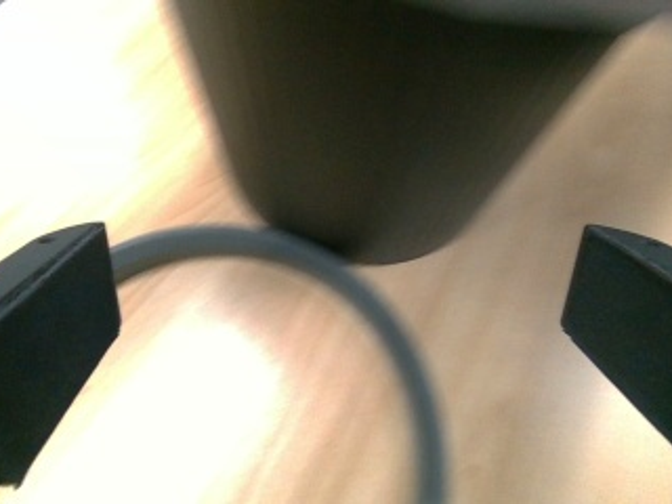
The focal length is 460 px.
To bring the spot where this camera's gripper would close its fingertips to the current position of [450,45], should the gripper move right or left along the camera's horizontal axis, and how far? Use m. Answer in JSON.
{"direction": "right", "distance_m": 0.028}

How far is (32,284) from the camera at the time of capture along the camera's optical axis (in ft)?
0.211

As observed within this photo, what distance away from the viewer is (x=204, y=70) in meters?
0.192

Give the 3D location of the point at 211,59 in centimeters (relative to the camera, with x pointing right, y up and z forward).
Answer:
(-5.0, 7.7, 18.0)

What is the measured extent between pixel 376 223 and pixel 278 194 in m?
0.056

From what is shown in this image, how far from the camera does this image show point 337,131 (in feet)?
0.582

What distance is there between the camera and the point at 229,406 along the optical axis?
0.829 ft

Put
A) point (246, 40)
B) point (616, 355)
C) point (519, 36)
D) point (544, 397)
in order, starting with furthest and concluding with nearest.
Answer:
1. point (544, 397)
2. point (246, 40)
3. point (519, 36)
4. point (616, 355)

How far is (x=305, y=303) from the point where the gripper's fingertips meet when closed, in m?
0.173

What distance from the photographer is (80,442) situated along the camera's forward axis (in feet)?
0.787

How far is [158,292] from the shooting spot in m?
0.279

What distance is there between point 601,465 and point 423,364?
10.8 cm

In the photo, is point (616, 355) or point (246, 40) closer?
point (616, 355)

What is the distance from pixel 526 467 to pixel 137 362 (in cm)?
22.3

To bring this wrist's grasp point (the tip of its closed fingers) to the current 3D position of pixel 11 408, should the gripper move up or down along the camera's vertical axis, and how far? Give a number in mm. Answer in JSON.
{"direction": "down", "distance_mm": 19}

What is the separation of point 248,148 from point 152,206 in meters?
0.119

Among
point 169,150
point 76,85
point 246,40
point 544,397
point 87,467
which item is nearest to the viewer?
point 246,40

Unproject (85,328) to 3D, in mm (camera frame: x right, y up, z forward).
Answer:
(-43, -13, 75)

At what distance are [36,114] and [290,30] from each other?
0.292 metres

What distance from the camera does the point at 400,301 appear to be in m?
0.285

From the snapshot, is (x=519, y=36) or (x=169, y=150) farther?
(x=169, y=150)

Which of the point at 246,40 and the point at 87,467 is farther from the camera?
the point at 87,467

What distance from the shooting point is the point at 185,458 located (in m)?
0.240

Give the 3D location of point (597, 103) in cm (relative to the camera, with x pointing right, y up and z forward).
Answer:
(20.3, 11.5, 36.2)

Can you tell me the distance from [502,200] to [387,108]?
189mm

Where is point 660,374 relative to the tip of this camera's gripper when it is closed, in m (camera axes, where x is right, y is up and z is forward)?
(0.045, -0.017, -0.040)

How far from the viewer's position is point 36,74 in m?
0.353
